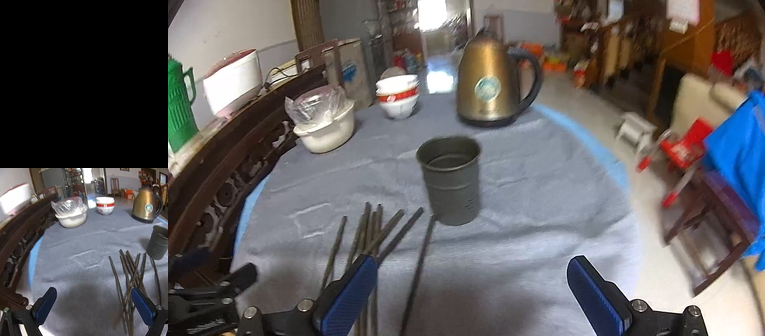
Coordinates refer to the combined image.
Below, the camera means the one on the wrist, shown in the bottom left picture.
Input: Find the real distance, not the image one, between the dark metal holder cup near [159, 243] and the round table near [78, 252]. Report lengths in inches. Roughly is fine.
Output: About 11 inches.
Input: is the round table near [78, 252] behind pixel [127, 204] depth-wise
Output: No.
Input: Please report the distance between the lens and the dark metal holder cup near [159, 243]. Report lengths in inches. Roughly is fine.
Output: About 8 inches.
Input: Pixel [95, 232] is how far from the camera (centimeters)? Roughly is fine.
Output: About 42 centimeters.
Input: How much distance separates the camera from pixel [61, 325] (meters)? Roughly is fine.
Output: About 0.16 meters.
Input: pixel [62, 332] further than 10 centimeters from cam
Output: Yes.
